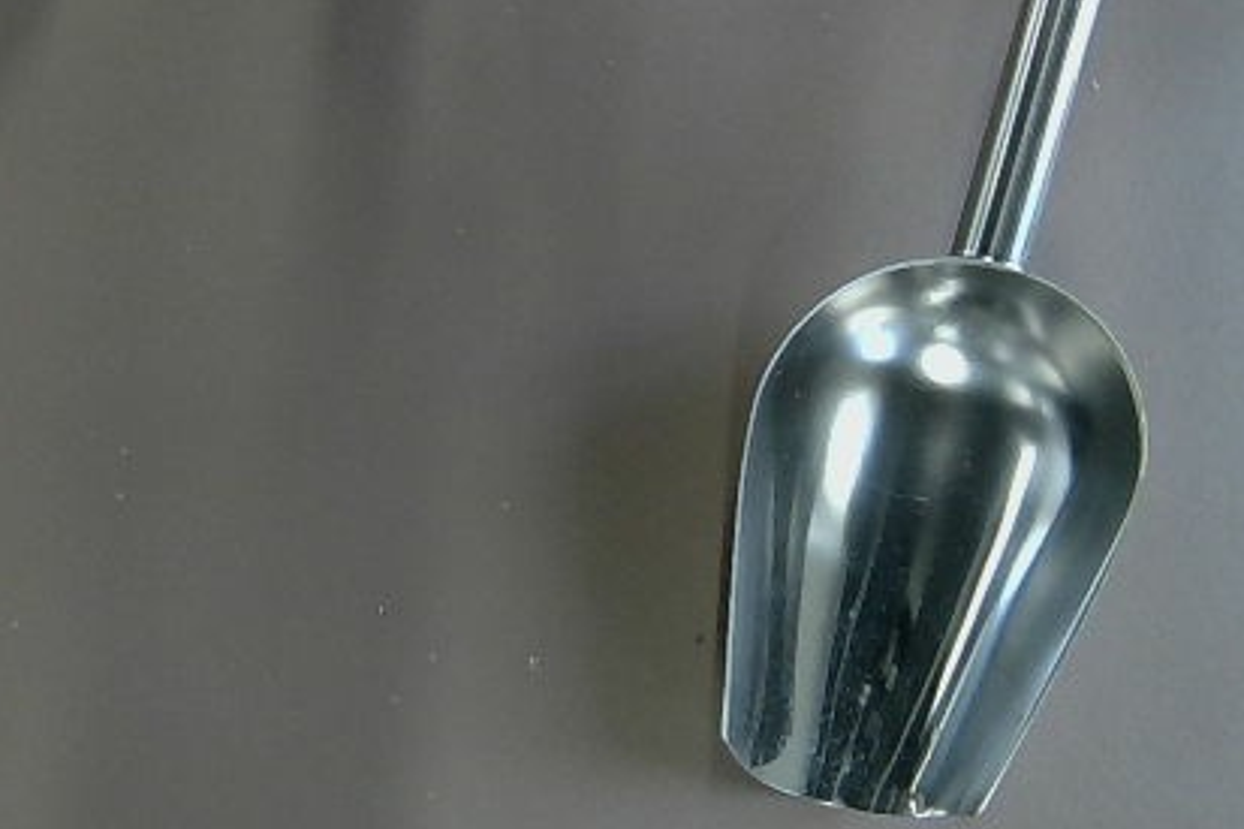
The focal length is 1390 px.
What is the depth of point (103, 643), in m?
0.377
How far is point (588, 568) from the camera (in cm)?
38.0
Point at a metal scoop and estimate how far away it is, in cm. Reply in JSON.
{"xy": [947, 420], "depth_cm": 36.1}
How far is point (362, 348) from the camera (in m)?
0.386
